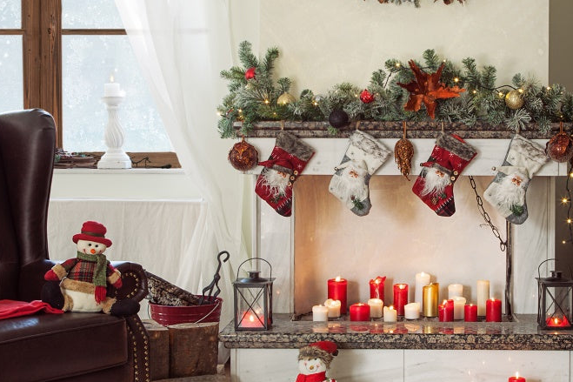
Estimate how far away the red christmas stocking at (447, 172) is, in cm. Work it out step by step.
Endpoints: (456, 135), (428, 207)
Actual span ≈ 30.5 cm
Span in the image = √((456 - 428)² + (207 - 135)²) = 77 px
Focal length ≈ 900 px
Distance = focal length × actual span / span in the image = 900 × 30.5 / 77 = 356.5 cm
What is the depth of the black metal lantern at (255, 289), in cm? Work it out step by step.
Endpoints: (253, 257), (253, 330)
Actual span ≈ 28.8 cm
Span in the image = 330 - 257 = 73 px
Distance = focal length × actual span / span in the image = 900 × 28.8 / 73 = 355.1 cm
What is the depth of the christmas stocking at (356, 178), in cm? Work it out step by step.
Endpoints: (372, 136), (346, 207)
Actual span ≈ 29.8 cm
Span in the image = √((372 - 346)² + (207 - 136)²) = 76 px
Distance = focal length × actual span / span in the image = 900 × 29.8 / 76 = 352.9 cm
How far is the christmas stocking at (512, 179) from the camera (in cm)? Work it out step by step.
Endpoints: (536, 144), (500, 214)
Actual span ≈ 31.3 cm
Span in the image = √((536 - 500)² + (214 - 144)²) = 79 px
Distance = focal length × actual span / span in the image = 900 × 31.3 / 79 = 356.6 cm
